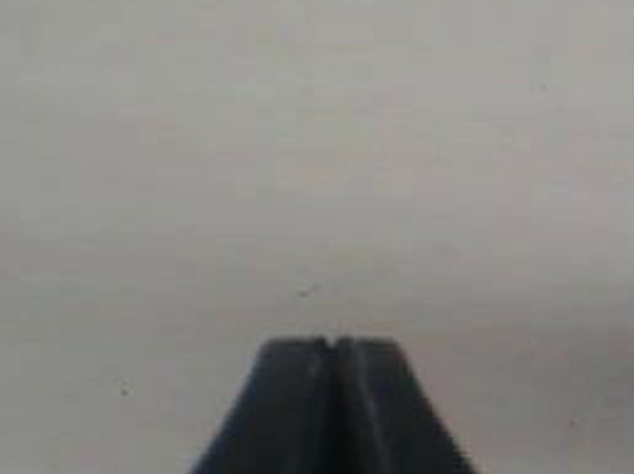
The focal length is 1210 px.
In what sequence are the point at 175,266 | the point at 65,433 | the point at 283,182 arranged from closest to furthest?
1. the point at 65,433
2. the point at 175,266
3. the point at 283,182

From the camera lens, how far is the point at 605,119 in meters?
0.458

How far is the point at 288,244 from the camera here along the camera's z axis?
39.7cm

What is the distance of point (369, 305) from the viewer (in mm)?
378

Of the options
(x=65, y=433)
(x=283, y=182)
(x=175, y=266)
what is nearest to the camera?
(x=65, y=433)

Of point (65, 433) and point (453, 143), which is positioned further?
point (453, 143)

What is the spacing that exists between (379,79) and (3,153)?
0.146 meters

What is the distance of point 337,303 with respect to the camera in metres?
0.378

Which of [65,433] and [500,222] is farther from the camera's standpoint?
[500,222]

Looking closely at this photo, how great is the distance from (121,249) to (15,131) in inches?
3.01

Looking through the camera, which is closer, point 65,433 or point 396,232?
point 65,433

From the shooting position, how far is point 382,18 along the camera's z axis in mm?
506

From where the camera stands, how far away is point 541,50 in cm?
49.4

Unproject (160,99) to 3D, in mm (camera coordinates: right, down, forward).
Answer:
(-59, -52, 454)

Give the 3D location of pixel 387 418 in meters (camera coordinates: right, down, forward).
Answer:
(0.006, 0.015, 0.100)

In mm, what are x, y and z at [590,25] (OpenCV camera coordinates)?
(118, -90, 511)

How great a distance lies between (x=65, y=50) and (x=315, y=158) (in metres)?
0.119

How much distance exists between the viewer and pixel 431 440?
0.097 metres

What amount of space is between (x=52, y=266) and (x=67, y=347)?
1.38 inches

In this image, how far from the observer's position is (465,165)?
1.418 ft

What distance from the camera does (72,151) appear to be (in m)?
0.429

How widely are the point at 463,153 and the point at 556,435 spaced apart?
12.8 cm

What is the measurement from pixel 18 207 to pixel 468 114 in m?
0.169
